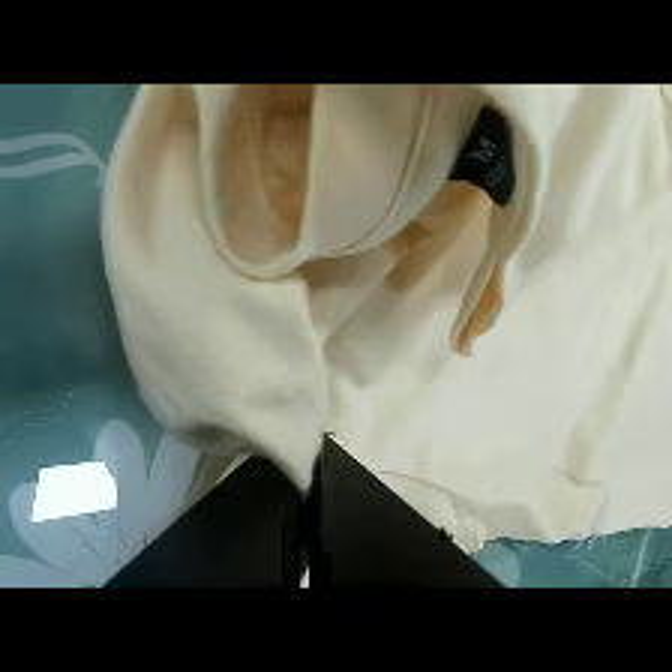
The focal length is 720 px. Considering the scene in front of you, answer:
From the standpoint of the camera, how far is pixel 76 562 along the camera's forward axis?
0.586ft

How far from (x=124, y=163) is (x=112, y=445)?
2.69 inches

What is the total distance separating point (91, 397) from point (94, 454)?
0.050 feet

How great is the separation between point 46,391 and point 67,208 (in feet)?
0.13

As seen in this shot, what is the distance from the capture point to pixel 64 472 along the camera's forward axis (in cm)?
16.6

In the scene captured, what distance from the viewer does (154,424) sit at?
0.588 ft

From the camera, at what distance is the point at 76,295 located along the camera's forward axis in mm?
153

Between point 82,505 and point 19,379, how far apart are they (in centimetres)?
3.8

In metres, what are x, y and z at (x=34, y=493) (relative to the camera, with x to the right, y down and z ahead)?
(-0.063, 0.033, 0.164)

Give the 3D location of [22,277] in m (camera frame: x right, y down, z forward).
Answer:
(-0.058, -0.014, 0.144)

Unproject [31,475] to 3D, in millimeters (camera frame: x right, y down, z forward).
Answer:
(-63, 29, 162)

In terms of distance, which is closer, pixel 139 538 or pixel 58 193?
pixel 58 193

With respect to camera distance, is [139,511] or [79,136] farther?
[139,511]

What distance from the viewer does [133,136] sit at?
0.14m

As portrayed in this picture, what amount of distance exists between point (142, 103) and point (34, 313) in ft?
0.16

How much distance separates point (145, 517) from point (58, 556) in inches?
0.92

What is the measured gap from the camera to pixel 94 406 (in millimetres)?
166

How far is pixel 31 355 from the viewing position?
0.15 metres

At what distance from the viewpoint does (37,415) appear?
0.16 m

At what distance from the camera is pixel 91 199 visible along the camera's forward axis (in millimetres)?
147
